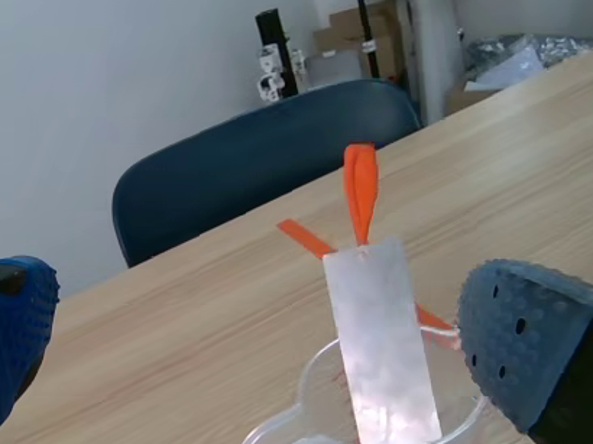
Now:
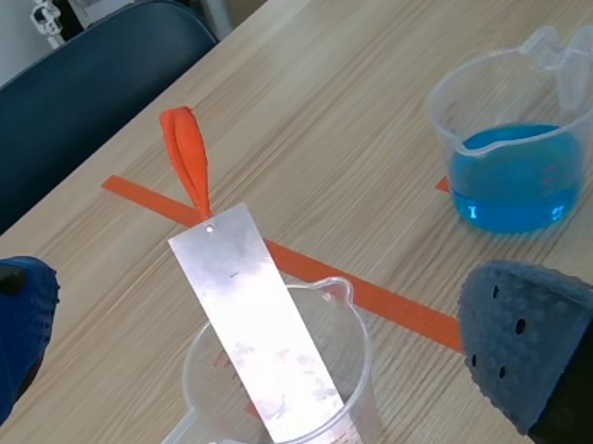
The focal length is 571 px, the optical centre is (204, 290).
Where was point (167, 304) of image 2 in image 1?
[304, 335]
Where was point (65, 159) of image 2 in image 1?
[252, 199]
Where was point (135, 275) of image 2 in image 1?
[283, 304]
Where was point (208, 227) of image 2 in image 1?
[361, 254]
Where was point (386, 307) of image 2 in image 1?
hidden
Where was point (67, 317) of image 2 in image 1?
[214, 323]
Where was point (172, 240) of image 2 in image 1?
[325, 258]
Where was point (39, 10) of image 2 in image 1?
[266, 79]
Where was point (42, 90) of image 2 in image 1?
[250, 135]
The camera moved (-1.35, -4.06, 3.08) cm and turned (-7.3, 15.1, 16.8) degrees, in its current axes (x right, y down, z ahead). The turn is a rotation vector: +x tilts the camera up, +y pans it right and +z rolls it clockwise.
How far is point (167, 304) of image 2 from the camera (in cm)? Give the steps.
Same point in image 1: (304, 335)
Lens distortion: small
Without the rotation = (304, 335) rotated by (7.3, -15.1, -16.8) degrees = (152, 254)
Shift in y = 254 - 304 = -50 px
Pixels from centre = 254 - 290 = -36 px
Depth = (focal length * move down - pixels from centre * move ahead) / shift = (571 * (-4.06) - (-36) * 3.08) / (-50) = (-2318.26 - (-110.88)) / (-50) = -2207.38 / (-50) = 44.1 cm
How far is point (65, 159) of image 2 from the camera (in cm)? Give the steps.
Same point in image 1: (252, 199)
Lens distortion: small
Without the rotation = (252, 199) rotated by (7.3, -15.1, -16.8) degrees = (60, 133)
Shift in y = 133 - 159 = -26 px
Pixels from centre = 133 - 290 = -157 px
Depth = (focal length * move down - pixels from centre * move ahead) / shift = (571 * (-4.06) - (-157) * 3.08) / (-26) = (-2318.26 - (-483.56)) / (-26) = -1834.7 / (-26) = 70.6 cm
